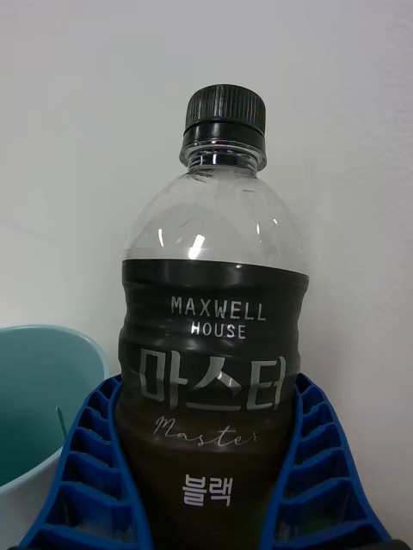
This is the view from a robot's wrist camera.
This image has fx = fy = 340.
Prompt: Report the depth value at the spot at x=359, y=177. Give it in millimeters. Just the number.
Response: 230

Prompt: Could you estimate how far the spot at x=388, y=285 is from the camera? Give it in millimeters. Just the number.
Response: 244

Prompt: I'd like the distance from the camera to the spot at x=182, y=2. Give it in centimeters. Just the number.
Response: 24.4

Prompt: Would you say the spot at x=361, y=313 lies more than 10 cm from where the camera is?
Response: yes

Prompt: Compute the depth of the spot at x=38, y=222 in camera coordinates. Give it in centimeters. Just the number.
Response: 43.1

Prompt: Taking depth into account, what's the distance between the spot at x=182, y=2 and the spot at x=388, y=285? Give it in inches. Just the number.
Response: 10.1

